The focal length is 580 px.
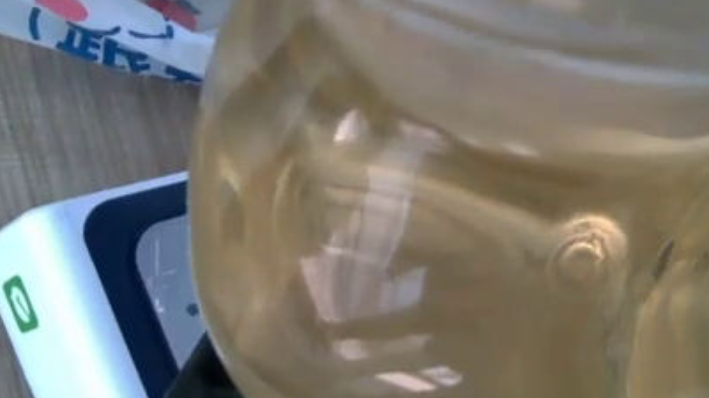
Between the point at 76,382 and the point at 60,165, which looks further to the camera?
the point at 60,165

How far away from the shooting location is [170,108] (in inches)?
10.87

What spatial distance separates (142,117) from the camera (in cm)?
26.7

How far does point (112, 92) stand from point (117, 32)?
0.060 metres

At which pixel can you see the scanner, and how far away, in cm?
[66, 363], 18.1 cm

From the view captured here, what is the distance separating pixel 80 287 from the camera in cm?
17.6

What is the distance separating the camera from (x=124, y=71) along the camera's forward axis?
10.50 inches

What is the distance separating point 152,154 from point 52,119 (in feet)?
0.131

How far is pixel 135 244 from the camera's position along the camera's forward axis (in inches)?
7.39

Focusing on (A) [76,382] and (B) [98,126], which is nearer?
(A) [76,382]

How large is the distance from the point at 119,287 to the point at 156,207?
1.12 inches

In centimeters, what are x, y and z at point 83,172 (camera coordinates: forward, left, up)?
(24.3, 10.7, 1.0)

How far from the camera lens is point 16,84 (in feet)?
0.781

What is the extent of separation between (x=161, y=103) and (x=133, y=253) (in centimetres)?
10.7

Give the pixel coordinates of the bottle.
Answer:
(561, 241)

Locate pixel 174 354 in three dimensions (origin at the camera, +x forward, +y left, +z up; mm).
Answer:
(184, 56, -49)

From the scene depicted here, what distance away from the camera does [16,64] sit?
240 millimetres

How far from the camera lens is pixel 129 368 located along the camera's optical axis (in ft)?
0.574
